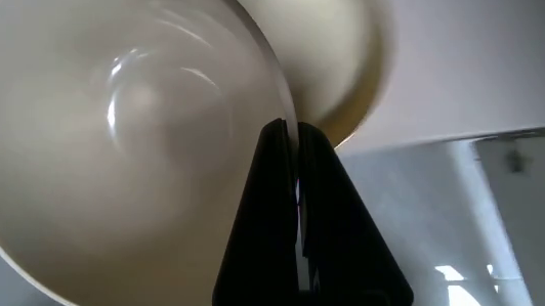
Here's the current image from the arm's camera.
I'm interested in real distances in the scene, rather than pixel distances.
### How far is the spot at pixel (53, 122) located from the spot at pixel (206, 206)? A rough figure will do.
0.09 m

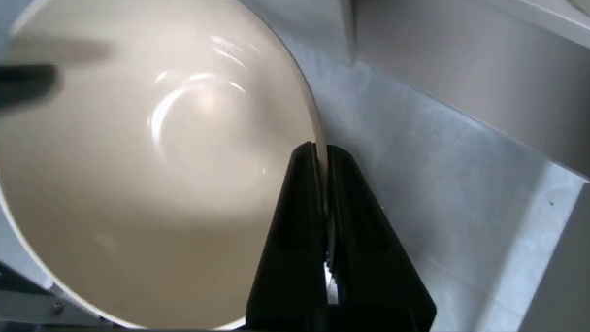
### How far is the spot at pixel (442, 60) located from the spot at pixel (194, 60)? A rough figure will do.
0.40 m

